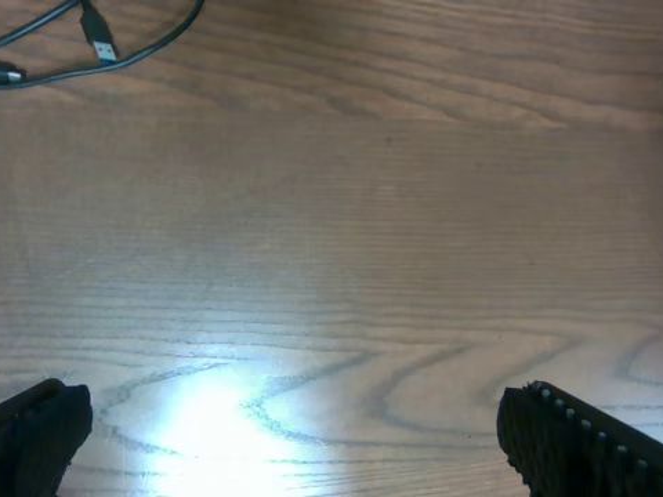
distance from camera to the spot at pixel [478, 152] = 36 cm
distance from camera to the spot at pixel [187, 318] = 31 cm
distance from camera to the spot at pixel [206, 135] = 30 cm
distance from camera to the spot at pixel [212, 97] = 30 cm
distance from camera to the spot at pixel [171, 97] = 30 cm
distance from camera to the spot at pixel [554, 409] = 9 cm
